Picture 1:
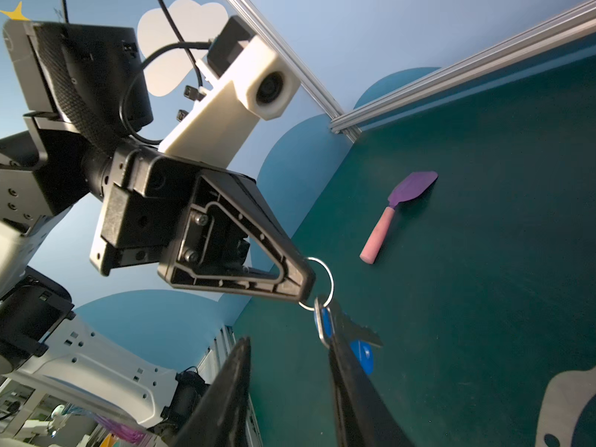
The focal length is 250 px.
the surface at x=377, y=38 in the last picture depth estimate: 54.6 cm
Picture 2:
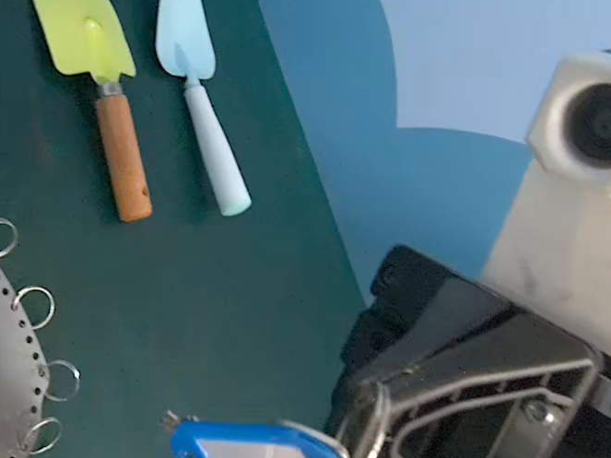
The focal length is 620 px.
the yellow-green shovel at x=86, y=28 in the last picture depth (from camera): 40.7 cm
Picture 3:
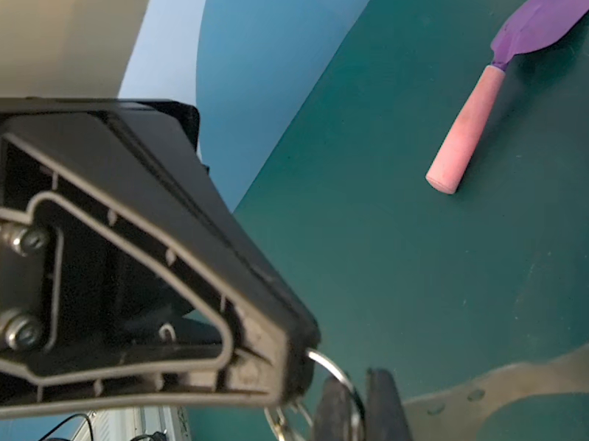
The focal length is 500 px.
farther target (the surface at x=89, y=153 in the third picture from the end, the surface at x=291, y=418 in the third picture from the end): the surface at x=291, y=418 in the third picture from the end
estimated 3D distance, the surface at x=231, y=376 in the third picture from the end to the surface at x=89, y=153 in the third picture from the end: 19.0 cm
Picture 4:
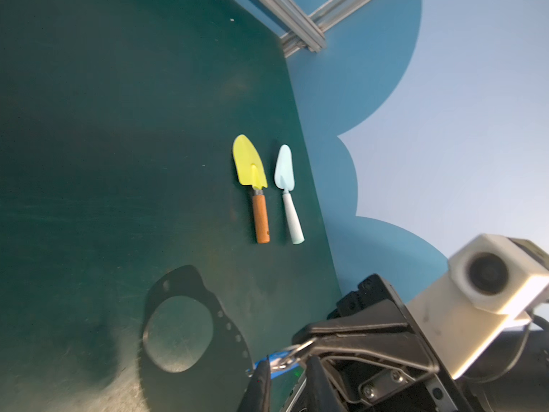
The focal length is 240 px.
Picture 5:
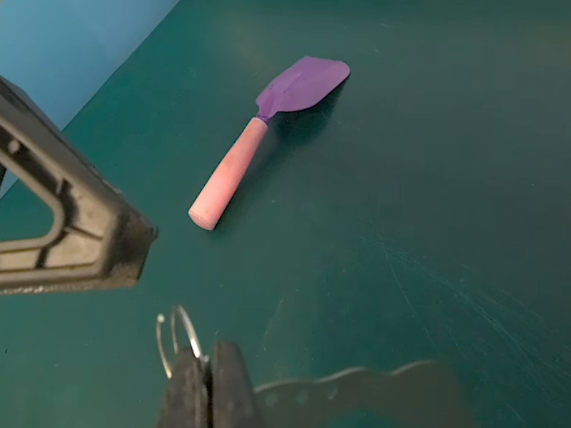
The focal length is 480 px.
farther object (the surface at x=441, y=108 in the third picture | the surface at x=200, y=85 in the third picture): the surface at x=200, y=85 in the third picture
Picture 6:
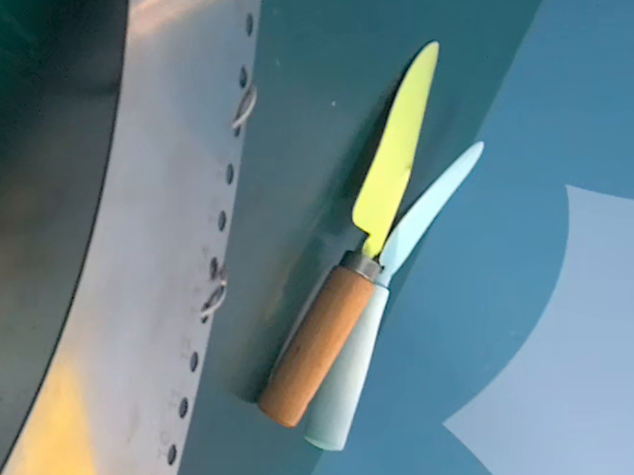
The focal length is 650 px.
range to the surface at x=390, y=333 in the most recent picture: 67.1 cm
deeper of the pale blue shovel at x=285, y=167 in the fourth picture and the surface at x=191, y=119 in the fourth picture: the pale blue shovel at x=285, y=167 in the fourth picture
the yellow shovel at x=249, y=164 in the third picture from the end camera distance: 43.5 cm
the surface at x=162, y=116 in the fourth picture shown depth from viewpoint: 33.1 cm
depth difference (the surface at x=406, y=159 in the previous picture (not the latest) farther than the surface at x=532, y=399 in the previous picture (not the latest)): 10.1 cm
